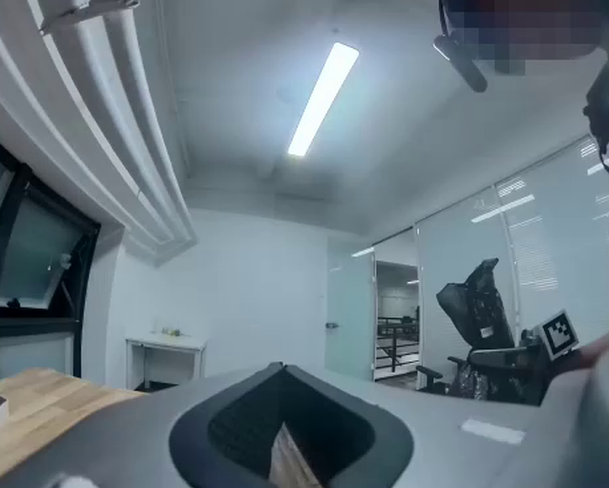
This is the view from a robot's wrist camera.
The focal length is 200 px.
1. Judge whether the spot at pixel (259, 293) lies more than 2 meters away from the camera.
yes
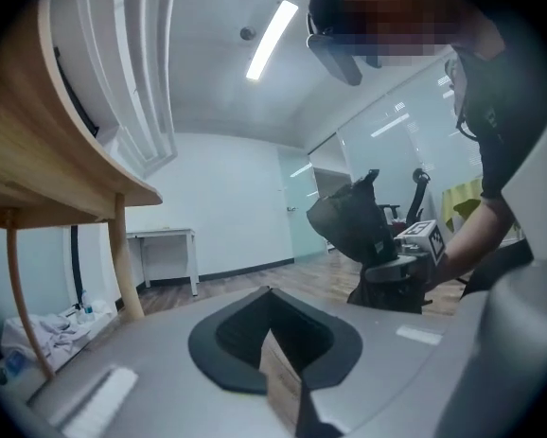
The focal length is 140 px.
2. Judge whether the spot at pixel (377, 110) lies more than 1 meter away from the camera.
yes
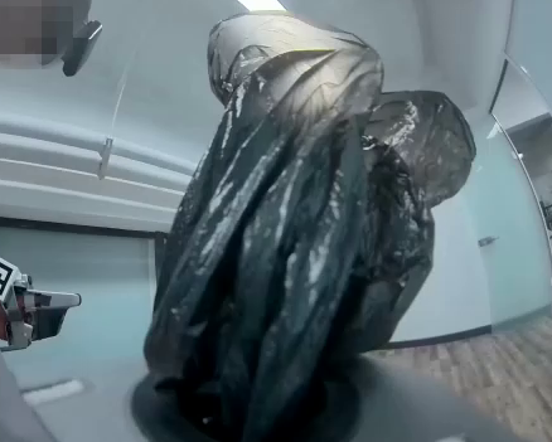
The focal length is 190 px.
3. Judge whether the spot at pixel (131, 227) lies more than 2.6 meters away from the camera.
no
